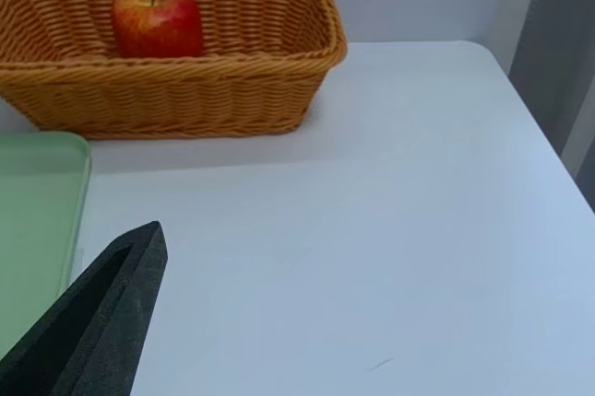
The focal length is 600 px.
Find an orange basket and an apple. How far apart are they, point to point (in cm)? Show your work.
Orange basket: pixel (33, 47), depth ~ 53.7 cm
Apple: pixel (156, 10), depth ~ 50.3 cm
Gap across the image ~ 12.3 cm
Depth gap = 53.7 - 50.3 = 3.4 cm
Total distance = sqrt(gap across the image**2 + depth gap**2) = sqrt(12.3**2 + 3.4**2) = 12.8 cm
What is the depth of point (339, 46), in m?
0.470
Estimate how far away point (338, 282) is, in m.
0.421
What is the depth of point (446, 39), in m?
0.669
